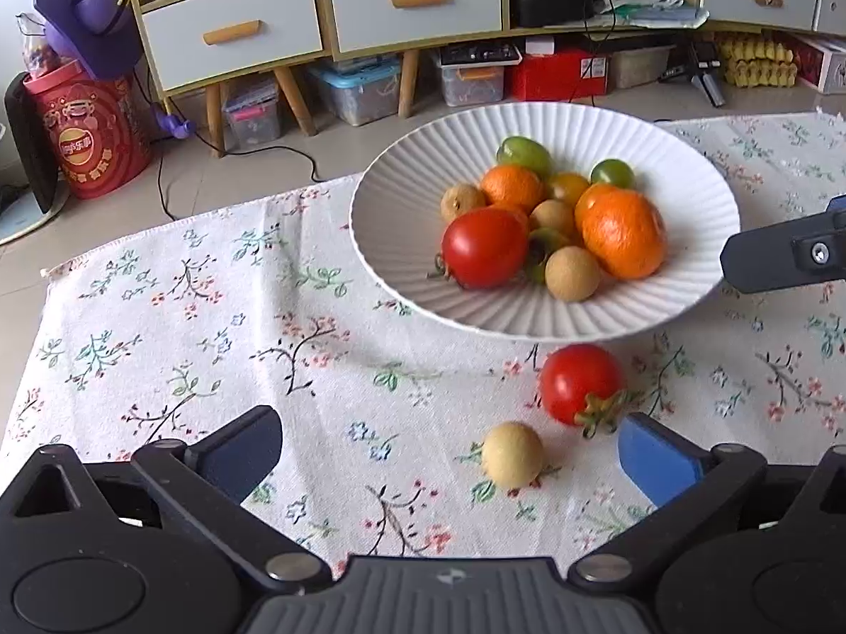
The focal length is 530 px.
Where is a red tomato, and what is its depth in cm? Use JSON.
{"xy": [484, 247], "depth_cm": 23.3}
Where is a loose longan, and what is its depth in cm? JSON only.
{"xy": [513, 454], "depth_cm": 19.2}
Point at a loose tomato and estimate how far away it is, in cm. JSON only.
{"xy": [580, 383], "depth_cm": 20.3}
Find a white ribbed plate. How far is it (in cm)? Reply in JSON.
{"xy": [538, 127], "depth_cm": 34.1}
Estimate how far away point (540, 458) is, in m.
0.198
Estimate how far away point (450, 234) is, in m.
0.238
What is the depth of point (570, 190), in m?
0.293
